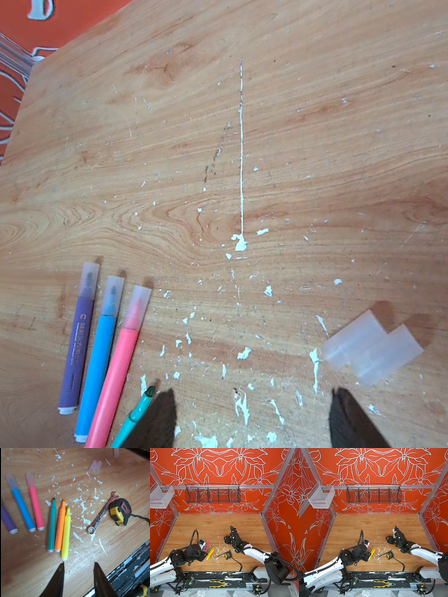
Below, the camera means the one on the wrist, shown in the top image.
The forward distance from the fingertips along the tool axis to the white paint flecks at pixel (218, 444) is 0.066m.
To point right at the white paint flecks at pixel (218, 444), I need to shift 0.022m to the left and 0.131m down.
